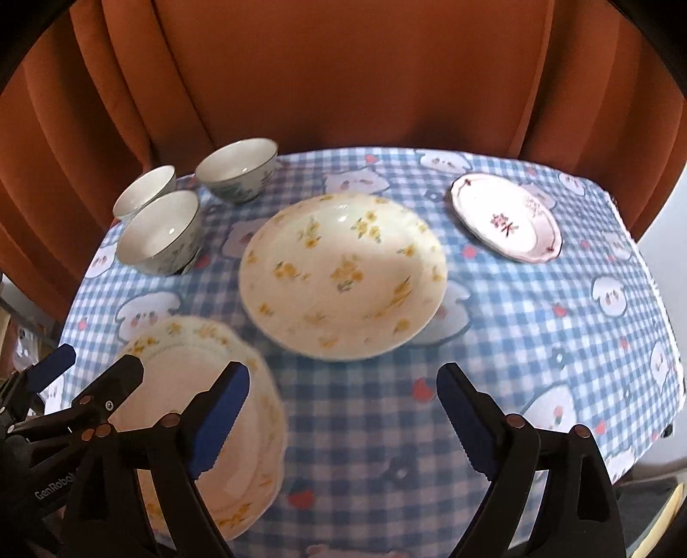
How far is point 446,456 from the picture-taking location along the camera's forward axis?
18.3 cm

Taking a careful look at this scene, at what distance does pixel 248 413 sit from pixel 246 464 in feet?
0.149

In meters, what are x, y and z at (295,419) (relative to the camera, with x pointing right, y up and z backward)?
(-0.040, -0.107, -0.207)

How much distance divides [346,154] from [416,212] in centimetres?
18.2

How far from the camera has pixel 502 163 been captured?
0.397 meters

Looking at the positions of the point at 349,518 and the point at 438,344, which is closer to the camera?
the point at 349,518

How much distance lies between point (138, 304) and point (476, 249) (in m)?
0.447

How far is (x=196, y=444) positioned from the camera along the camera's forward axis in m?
0.061

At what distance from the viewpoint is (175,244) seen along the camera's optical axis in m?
0.233

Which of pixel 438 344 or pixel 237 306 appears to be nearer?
pixel 438 344

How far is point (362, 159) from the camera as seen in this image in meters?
0.413

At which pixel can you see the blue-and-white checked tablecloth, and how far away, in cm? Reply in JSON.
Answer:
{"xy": [537, 335], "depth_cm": 23.3}

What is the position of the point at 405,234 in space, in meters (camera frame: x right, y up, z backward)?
(0.069, 0.065, -0.274)

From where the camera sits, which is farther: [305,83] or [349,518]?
[305,83]

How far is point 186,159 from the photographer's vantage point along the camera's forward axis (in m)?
0.396

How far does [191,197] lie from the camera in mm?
272

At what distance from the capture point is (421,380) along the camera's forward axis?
0.221 m

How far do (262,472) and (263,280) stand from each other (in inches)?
6.72
